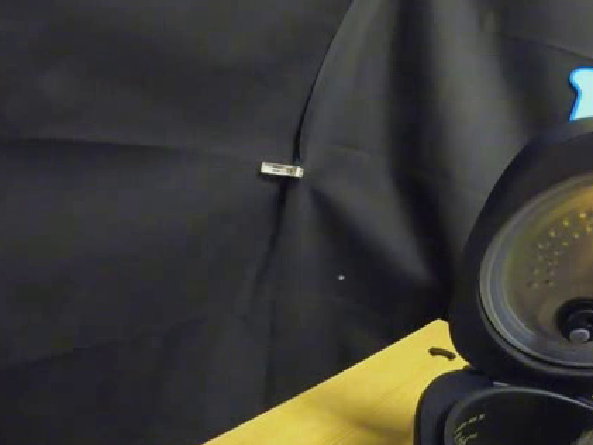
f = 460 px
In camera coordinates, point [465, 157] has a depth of 82 cm.
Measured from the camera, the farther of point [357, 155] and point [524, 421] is point [357, 155].
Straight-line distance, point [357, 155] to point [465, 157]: 23 cm.
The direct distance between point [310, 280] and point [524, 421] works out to 68 cm.
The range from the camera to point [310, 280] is 96 cm.
